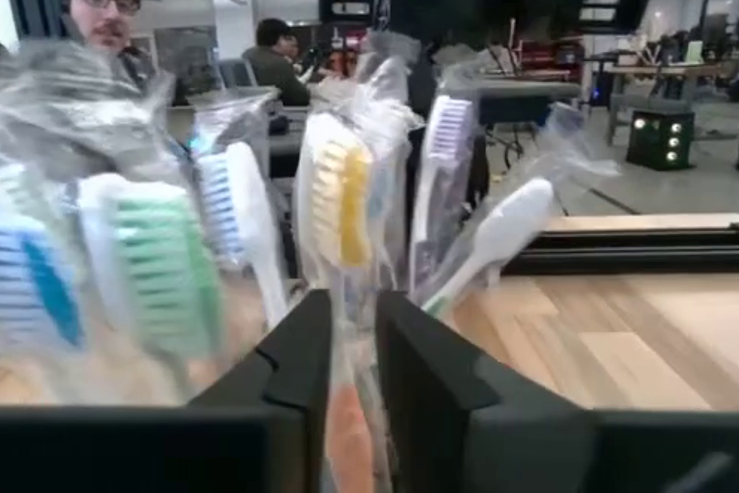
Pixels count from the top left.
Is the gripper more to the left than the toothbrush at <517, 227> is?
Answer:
yes
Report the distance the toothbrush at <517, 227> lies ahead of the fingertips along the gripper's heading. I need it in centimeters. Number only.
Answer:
5.7
